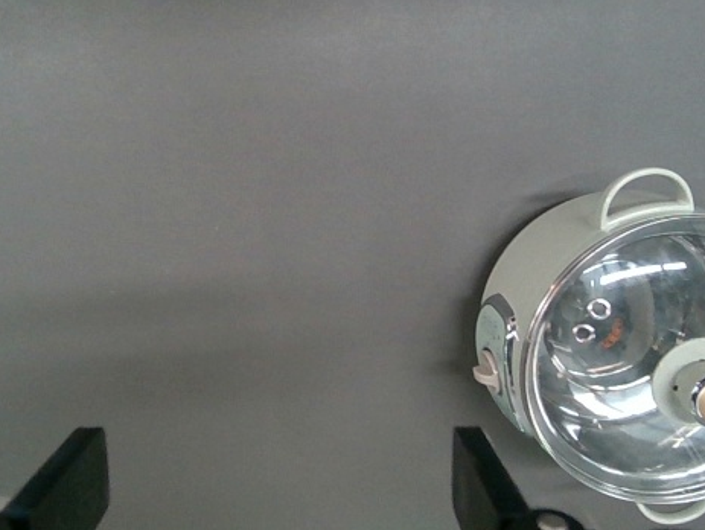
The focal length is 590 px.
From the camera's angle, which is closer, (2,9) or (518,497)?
(518,497)

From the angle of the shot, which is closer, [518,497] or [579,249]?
[518,497]

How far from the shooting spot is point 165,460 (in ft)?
2.007

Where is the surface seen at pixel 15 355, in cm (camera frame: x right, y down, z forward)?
(-34.0, 9.2, 57.2)

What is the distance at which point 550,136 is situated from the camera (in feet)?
1.819

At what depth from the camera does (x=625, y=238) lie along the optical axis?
0.465 m

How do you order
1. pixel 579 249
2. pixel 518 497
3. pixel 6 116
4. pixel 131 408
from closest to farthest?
pixel 518 497 < pixel 579 249 < pixel 6 116 < pixel 131 408

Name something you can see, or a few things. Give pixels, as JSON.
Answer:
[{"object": "glass lid", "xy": [647, 344]}]

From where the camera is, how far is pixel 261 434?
0.611 meters

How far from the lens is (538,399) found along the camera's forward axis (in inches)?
19.33

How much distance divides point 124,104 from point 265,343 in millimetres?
265

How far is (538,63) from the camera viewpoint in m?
0.537

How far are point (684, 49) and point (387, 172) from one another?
0.288 m

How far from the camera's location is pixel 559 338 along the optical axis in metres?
0.515

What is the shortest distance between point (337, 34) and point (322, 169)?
12.2cm

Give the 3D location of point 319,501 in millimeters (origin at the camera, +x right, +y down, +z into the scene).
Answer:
(-37, 252, 635)

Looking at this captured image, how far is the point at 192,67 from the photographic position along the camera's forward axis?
51.6 cm

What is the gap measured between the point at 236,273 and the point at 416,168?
0.650 feet
